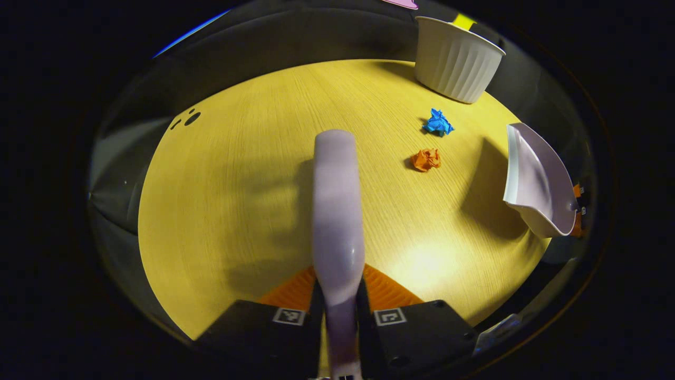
The picture puts pixel column 195, row 206 at a depth of 6.6 in.
From where the picture was taken, the small broom near column 335, row 211 is about 4.3 in away.
Measured in 3D, the distance from the small broom near column 335, row 211 to the yellow worktop near column 237, row 184 is 5.5 in.
From the lens, the yellow worktop near column 237, row 184 is about 7.0 in away.
Depth-wise, pixel column 212, row 142 exceeds pixel column 397, row 226 by 2.0 in.
Straight-line distance, pixel column 458, row 245 to pixel column 206, row 142: 15.8 in.
The distance from the camera to pixel column 303, row 162 is 7.3 in.
